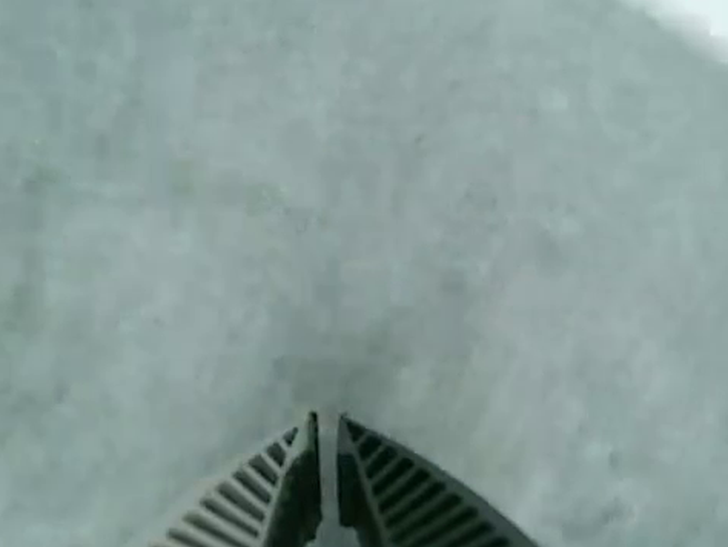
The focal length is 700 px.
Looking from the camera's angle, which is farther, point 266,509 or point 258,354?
point 258,354

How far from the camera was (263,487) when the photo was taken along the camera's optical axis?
0.337ft

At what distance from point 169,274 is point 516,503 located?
112mm

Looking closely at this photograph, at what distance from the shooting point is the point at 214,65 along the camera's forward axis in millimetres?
234

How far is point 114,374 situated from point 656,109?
19.1cm

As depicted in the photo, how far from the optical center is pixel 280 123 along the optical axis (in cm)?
22.5

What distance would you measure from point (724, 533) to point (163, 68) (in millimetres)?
211

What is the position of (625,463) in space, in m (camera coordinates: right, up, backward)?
(0.068, -0.049, -0.179)

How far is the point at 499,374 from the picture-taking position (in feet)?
0.623

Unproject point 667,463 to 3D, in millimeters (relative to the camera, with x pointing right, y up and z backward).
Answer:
(79, -49, -179)

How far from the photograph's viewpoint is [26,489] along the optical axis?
171 millimetres

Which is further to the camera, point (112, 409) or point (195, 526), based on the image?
point (112, 409)

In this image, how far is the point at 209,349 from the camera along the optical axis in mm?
190

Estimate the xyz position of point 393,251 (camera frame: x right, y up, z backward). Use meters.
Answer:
(0.009, 0.007, -0.206)

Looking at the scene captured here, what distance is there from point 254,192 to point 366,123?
4.4 centimetres

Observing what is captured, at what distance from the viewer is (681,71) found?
24.7 cm

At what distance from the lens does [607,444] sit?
0.181 metres

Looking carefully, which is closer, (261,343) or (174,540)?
(174,540)

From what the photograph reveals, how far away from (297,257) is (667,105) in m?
0.137

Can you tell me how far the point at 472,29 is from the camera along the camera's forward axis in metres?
0.251

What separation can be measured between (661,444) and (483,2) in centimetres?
16.6
